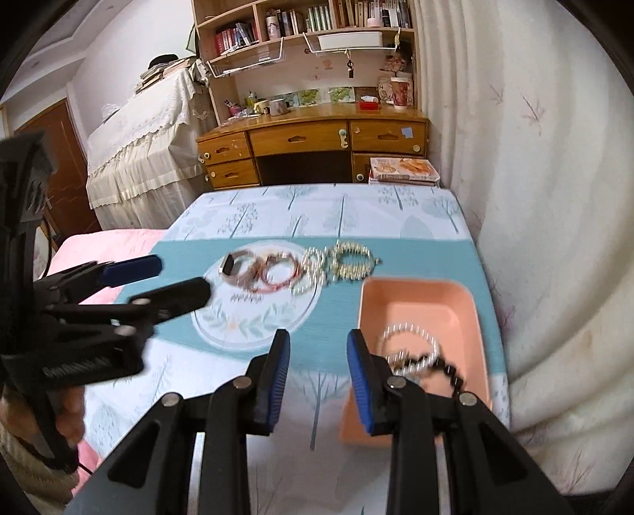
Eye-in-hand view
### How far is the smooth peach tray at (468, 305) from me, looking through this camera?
231 millimeters

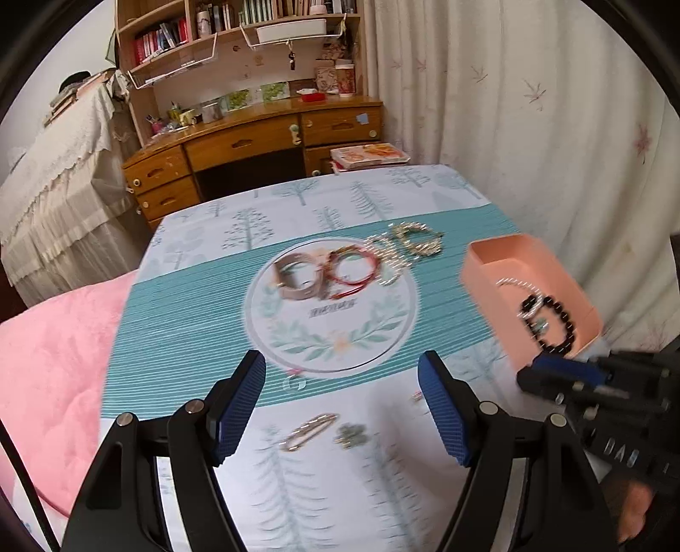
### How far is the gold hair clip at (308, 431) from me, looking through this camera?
200 millimeters

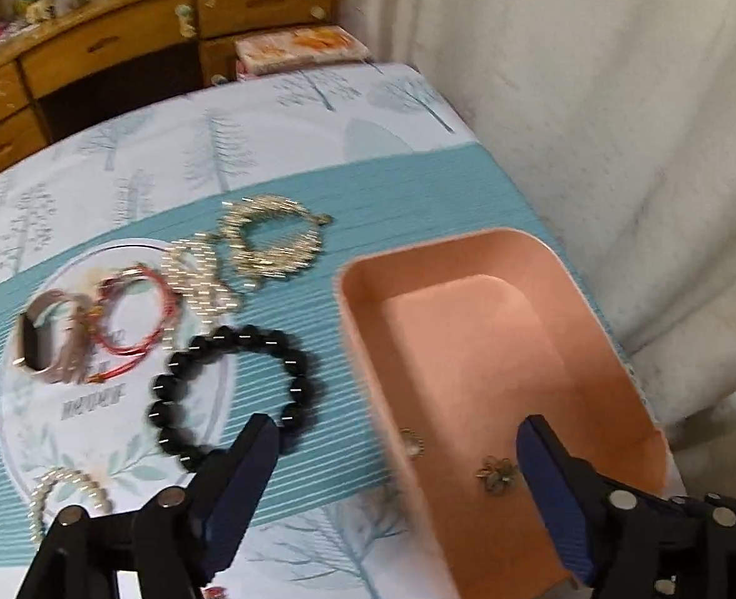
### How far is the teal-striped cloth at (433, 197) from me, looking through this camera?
286 millimeters

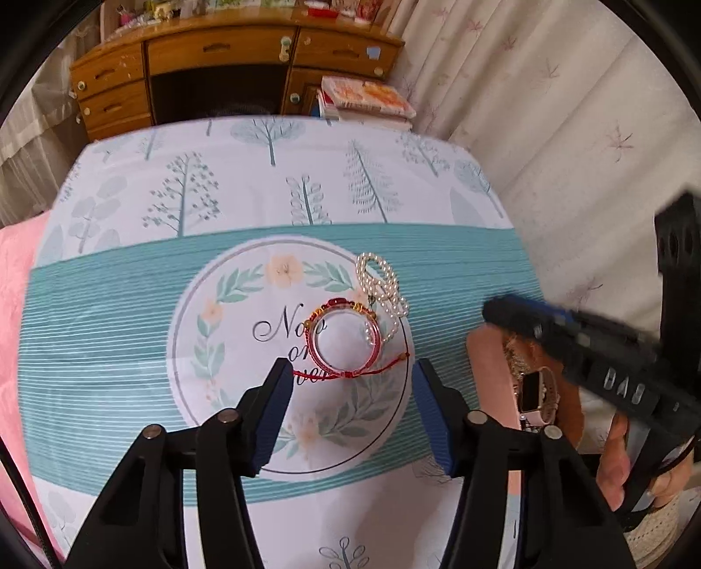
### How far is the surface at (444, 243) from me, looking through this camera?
291 millimeters

